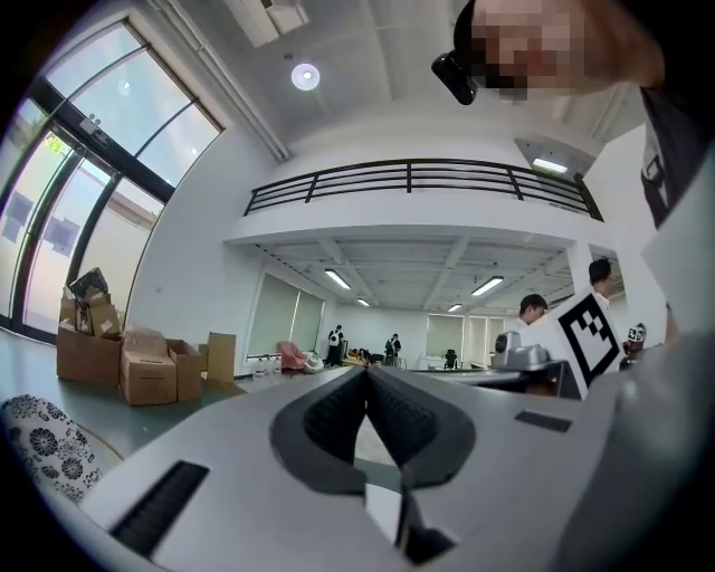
Q1. How far are pixel column 429, row 171 and pixel column 321, row 355 from each other? Use metres. Round it. Use a full sentence.
A1. Measured point to point, pixel column 429, row 171 and pixel column 321, row 355 are 6.5 metres apart.

Q2. Tell me the distance between the camera and pixel column 429, row 171. Use metres. Round it. Tell me briefly.
A2. Pixel column 429, row 171 is at a depth of 2.0 metres.

Q3. Can you tell how far pixel column 316, row 268 is from the camera? Use metres. Round it. Use a full sentence.
A3. Pixel column 316, row 268 lies at roughly 4.3 metres from the camera.

